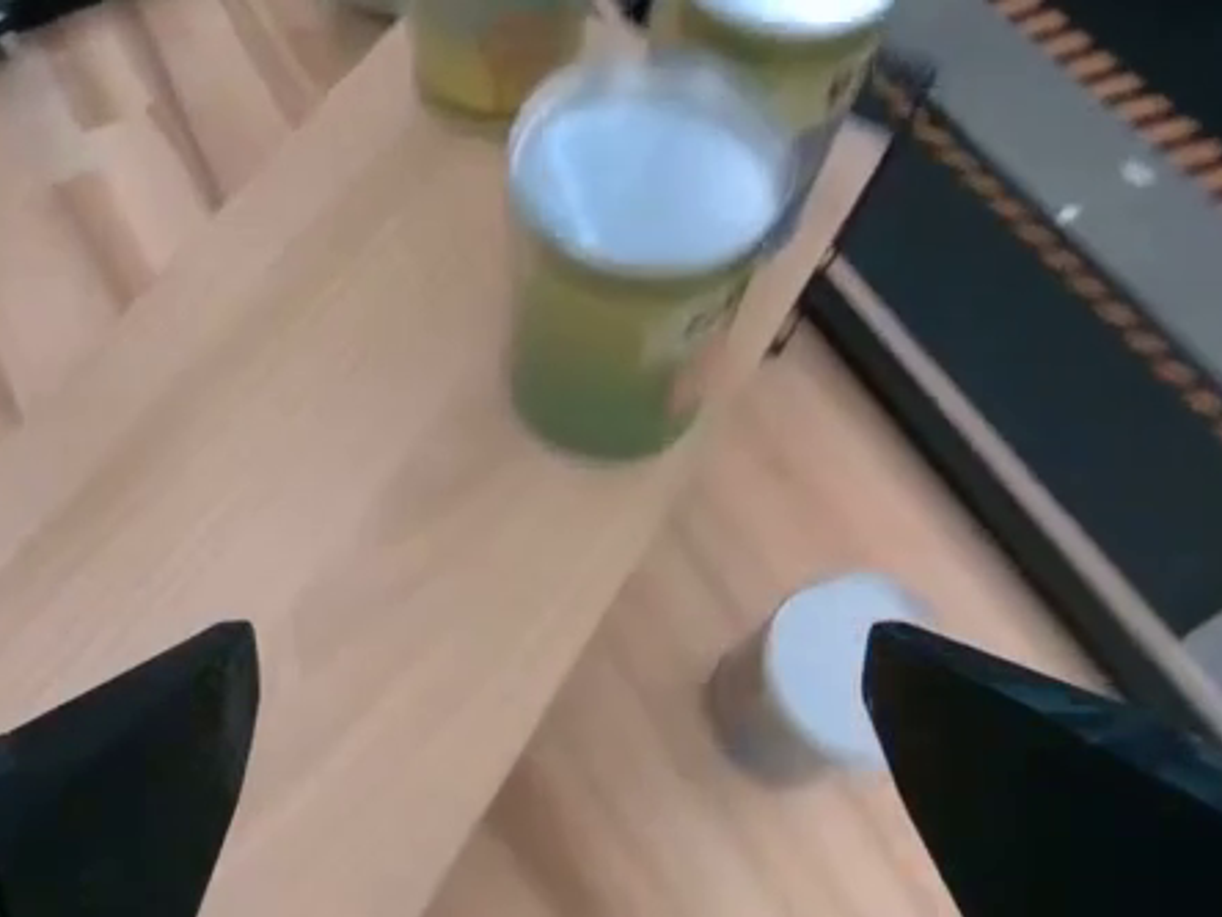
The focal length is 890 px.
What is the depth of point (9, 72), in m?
0.56
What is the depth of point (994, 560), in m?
0.43
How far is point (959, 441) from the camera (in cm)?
43.7
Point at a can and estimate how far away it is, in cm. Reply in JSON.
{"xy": [653, 163], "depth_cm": 21.0}
